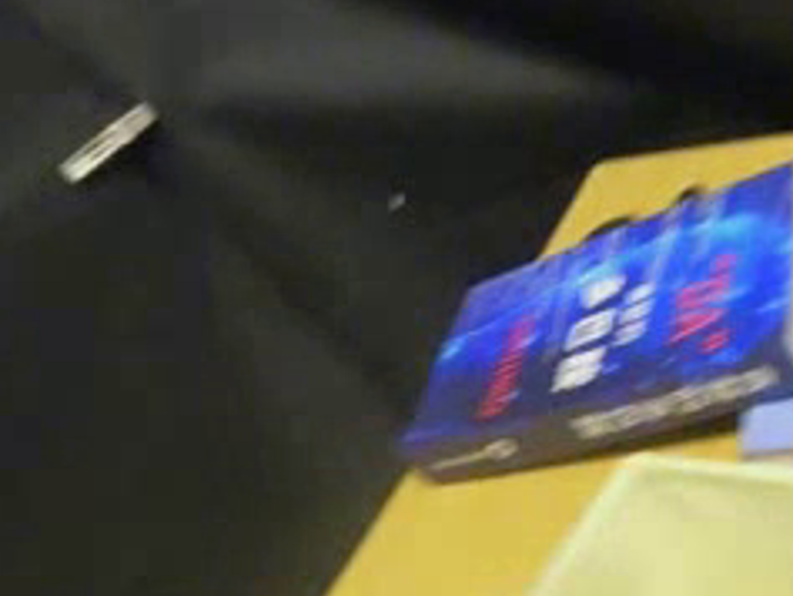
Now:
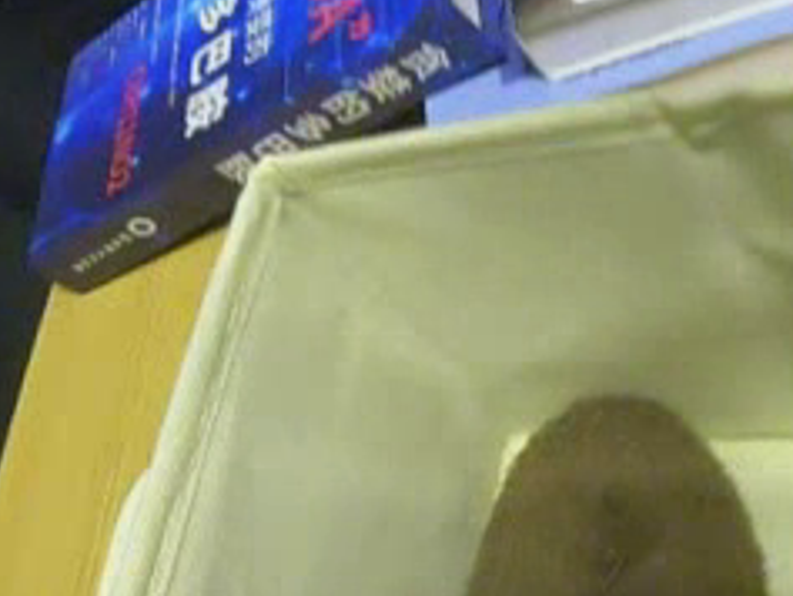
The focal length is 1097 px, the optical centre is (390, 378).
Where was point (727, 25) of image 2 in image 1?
out of view
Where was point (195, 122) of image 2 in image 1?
[565, 380]
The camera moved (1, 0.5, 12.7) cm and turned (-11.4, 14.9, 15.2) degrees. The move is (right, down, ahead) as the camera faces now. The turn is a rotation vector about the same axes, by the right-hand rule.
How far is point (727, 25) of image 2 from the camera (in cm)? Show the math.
Same point in image 1: out of view, so can't triangulate
Depth: about 35.8 cm
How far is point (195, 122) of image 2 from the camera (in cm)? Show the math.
Same point in image 1: (565, 380)
Lens distortion: too large to triangulate
Depth: about 48.4 cm
